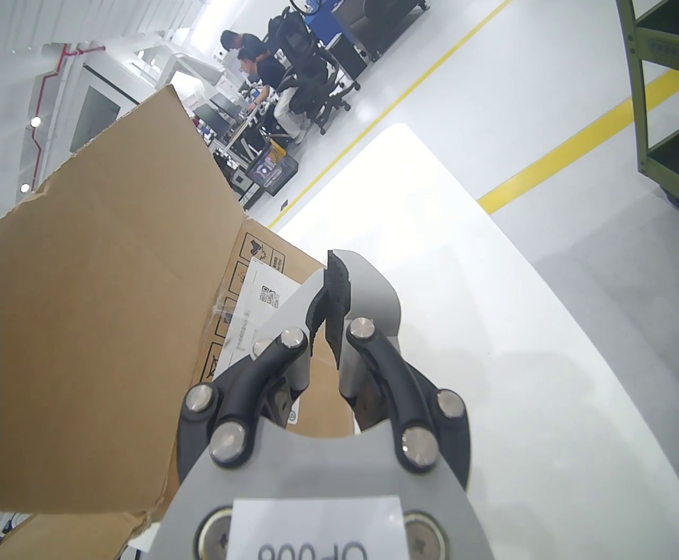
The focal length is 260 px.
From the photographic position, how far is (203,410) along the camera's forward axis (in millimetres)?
68

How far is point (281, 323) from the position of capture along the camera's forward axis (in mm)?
97

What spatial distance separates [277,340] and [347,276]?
1.53 inches

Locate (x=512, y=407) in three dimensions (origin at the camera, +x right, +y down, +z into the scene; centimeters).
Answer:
(14.5, 10.3, 18.8)

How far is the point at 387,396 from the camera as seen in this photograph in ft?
0.232

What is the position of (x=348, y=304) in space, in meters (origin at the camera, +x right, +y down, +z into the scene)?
(0.008, 0.012, 0.101)

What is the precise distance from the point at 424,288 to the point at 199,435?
0.919 feet

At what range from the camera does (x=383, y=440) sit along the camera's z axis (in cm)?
6.1

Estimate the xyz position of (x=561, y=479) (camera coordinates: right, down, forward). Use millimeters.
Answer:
(155, 134, 149)

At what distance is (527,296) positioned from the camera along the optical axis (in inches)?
8.46

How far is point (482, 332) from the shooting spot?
0.229 m

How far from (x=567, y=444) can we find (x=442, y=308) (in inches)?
5.71

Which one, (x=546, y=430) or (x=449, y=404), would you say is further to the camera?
(x=546, y=430)

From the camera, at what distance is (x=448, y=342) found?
0.248 metres

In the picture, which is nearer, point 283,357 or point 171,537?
point 171,537

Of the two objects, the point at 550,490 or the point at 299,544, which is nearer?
the point at 299,544

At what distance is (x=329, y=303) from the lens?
0.115m

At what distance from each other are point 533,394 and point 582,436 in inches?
1.46

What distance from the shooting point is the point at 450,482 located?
56 mm

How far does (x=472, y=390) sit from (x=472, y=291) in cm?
9.4

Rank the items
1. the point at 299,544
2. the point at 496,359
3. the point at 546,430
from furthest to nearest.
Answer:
the point at 496,359
the point at 546,430
the point at 299,544

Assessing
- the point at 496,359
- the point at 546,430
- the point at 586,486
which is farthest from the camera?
the point at 496,359

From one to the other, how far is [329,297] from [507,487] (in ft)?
0.646
